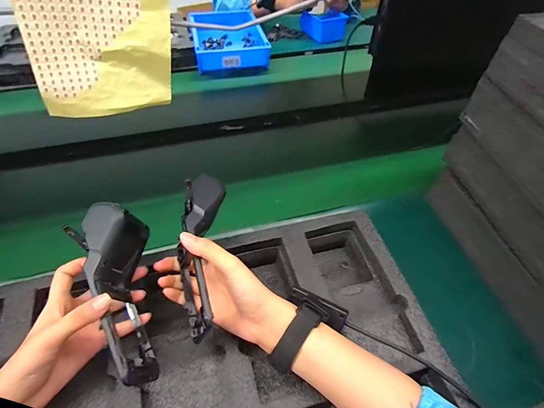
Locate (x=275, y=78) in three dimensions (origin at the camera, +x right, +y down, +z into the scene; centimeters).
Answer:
(1.1, -37.5, 102.4)

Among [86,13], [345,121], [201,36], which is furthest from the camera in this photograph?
[201,36]

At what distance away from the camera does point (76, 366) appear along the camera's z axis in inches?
13.87

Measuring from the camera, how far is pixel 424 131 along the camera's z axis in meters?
0.948

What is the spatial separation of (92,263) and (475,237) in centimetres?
56.7

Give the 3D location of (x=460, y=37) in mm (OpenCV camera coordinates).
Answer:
(429, -377, 777)

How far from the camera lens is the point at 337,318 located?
0.381 metres

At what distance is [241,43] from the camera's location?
1.094 m

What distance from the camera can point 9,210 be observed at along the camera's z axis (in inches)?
26.70

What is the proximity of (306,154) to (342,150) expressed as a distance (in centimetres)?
11.4

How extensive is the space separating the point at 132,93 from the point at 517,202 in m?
0.502

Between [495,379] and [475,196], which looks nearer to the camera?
[495,379]

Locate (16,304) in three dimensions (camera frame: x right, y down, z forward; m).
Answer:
(-0.302, 0.119, 0.404)

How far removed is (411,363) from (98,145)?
0.730 meters

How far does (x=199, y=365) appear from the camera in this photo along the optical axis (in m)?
0.391

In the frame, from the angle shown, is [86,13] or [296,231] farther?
[296,231]

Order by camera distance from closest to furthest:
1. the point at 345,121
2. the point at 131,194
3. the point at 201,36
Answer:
the point at 131,194
the point at 345,121
the point at 201,36

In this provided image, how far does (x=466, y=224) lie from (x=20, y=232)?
0.771m

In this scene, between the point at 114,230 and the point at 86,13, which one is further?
the point at 114,230

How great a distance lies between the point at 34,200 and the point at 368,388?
709mm

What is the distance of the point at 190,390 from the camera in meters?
0.377

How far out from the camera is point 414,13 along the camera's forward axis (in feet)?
2.355

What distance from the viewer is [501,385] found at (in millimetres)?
444
